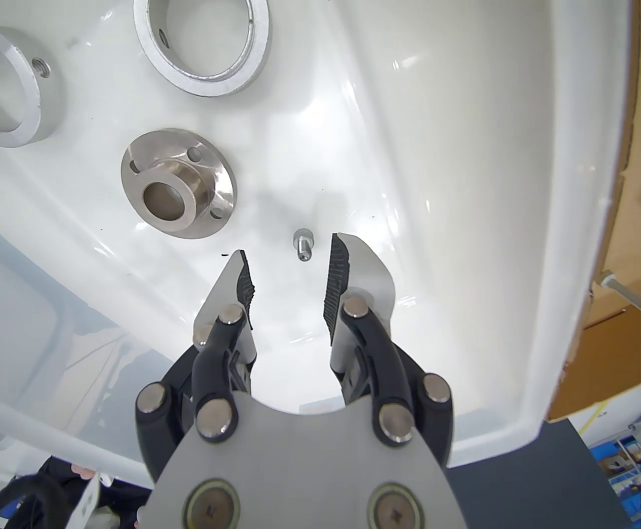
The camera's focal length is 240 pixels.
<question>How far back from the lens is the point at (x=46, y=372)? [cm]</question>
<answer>about 23.5 centimetres</answer>
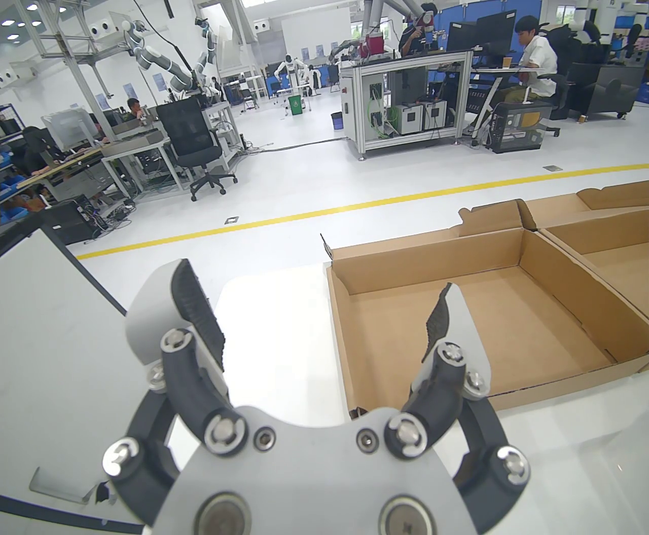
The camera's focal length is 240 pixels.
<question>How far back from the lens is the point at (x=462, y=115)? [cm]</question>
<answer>about 270.5 centimetres</answer>
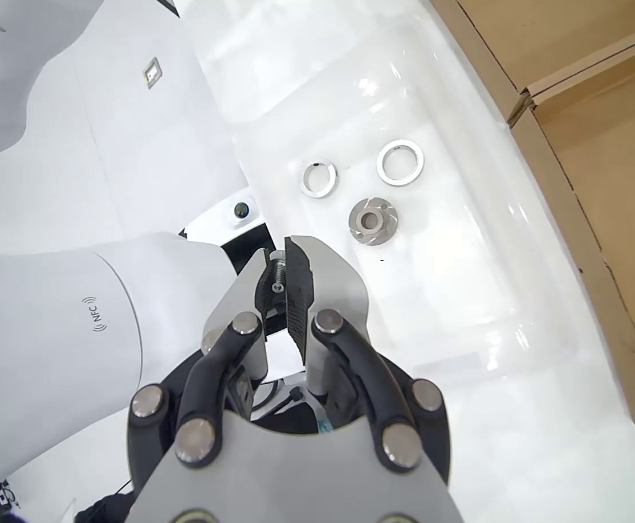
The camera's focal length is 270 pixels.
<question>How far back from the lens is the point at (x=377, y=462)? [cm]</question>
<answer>about 5.6 centimetres</answer>
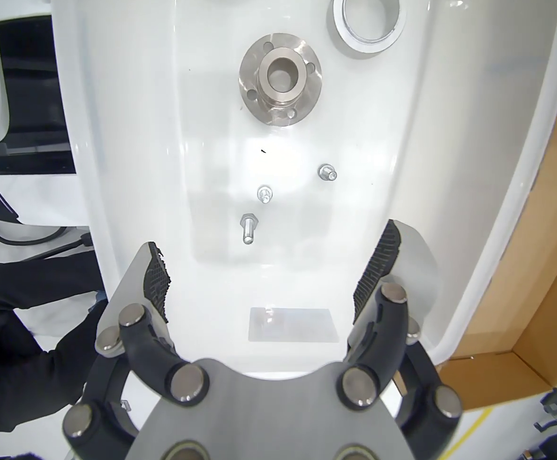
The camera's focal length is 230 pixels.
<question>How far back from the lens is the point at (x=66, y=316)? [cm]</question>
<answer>about 103.7 centimetres</answer>
